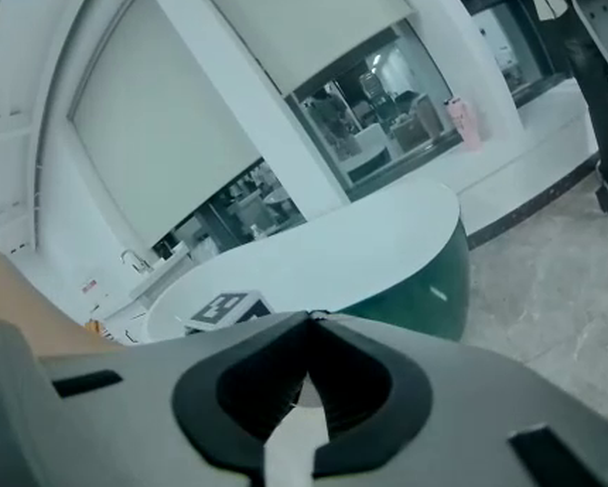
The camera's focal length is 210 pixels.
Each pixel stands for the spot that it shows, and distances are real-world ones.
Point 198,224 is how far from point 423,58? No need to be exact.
1921 mm.
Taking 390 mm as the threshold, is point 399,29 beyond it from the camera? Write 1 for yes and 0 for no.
1
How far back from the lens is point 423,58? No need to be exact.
809 mm.
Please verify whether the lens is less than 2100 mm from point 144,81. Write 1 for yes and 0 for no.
1
